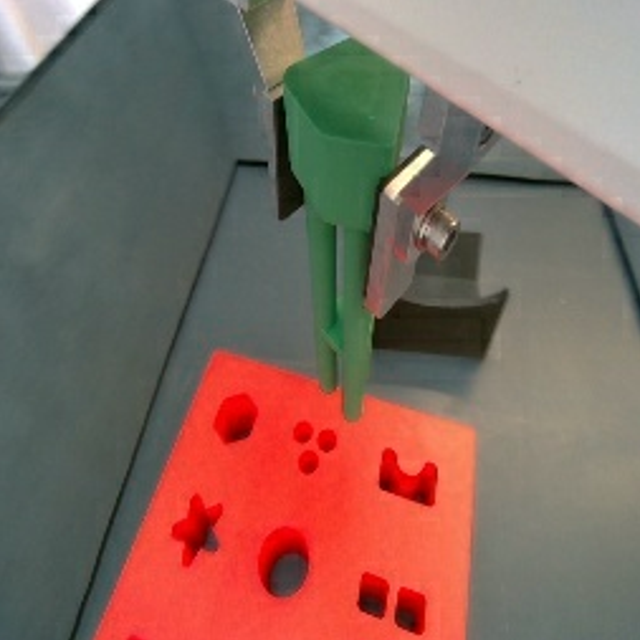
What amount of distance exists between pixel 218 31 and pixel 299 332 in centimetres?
36.3

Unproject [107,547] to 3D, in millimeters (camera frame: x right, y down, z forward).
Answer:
(-180, 145, 329)

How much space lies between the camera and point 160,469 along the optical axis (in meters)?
0.361

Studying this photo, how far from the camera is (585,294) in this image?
44.2 cm

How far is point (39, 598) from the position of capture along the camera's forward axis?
28.6cm

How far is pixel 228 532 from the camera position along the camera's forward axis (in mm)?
284

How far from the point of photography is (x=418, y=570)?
0.880 ft

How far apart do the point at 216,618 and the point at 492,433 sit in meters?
0.262

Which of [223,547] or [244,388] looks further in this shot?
[244,388]

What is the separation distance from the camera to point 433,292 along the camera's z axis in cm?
44.2

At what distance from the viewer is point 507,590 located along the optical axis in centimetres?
30.5

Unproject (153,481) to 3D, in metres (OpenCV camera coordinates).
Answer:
(-0.152, 0.111, 0.355)

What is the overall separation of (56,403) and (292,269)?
0.853 ft

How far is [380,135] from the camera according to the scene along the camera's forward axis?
4.71 inches

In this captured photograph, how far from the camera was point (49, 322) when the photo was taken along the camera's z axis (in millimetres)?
336

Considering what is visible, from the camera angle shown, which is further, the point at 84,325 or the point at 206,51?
the point at 206,51

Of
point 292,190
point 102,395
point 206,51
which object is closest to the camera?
point 292,190

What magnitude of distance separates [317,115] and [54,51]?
44.4 centimetres

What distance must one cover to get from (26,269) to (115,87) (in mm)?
204

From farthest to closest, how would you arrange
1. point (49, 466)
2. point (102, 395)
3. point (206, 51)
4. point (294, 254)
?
point (206, 51), point (294, 254), point (102, 395), point (49, 466)

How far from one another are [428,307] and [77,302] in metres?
0.326

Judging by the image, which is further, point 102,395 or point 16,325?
point 102,395

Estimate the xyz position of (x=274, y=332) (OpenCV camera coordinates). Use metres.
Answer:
(-0.050, 0.010, 0.431)
